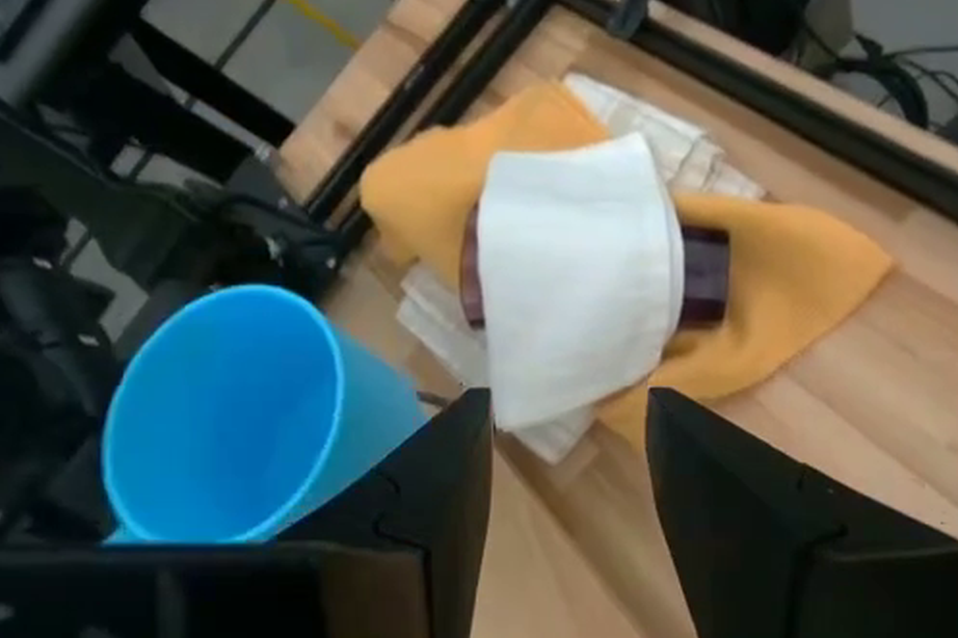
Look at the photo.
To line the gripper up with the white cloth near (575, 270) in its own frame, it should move 2 centimeters right and 5 centimeters down.
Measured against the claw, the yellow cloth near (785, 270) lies right.
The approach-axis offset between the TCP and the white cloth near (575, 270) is 25 centimeters.
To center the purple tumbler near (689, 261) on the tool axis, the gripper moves 9 centimeters right and 5 centimeters down.
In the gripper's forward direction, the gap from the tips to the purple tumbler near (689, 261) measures 25 centimeters.
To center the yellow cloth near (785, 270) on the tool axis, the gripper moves 16 centimeters right and 6 centimeters down.
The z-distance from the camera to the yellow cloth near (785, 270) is 39 centimeters.
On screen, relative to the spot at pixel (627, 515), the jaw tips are higher.
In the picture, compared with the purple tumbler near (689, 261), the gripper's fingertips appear lower.
